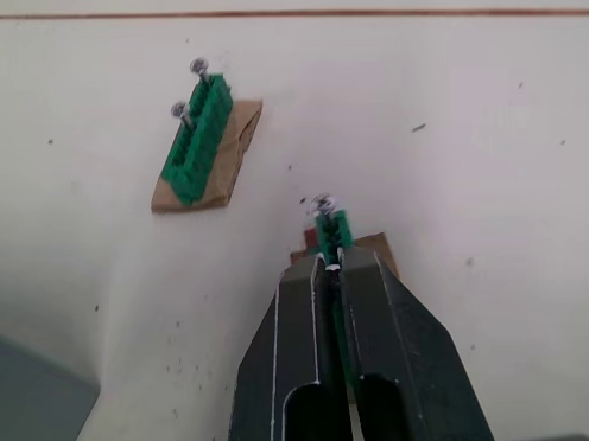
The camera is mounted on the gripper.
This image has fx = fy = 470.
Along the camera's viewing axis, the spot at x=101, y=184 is 15.2 centimetres out.
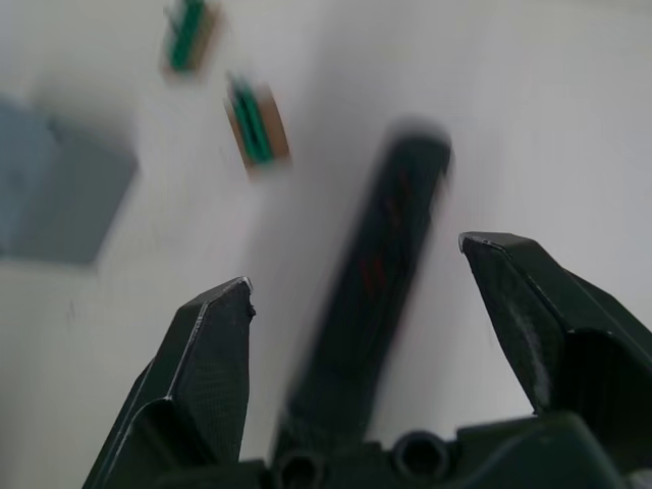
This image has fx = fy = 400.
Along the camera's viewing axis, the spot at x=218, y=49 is 22.0 centimetres out.
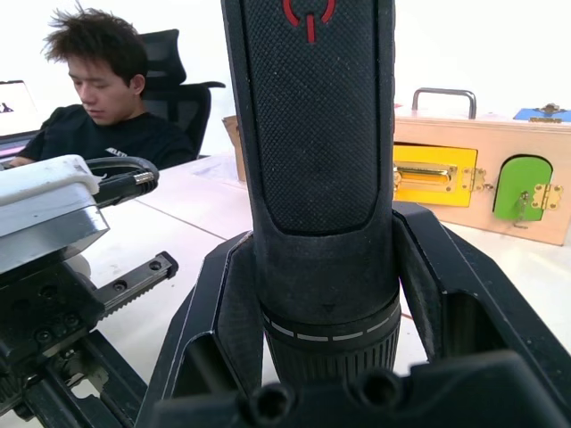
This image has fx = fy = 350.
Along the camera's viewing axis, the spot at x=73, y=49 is 84.1 centimetres out.
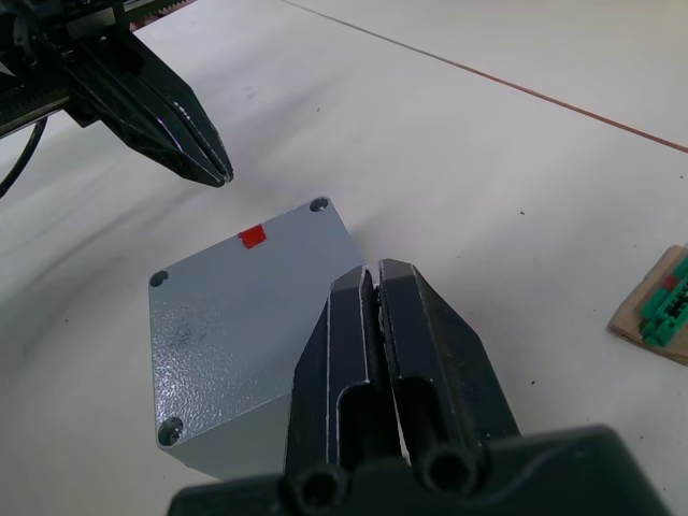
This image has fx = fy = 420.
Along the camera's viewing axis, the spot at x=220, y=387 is 11.0 centimetres out.
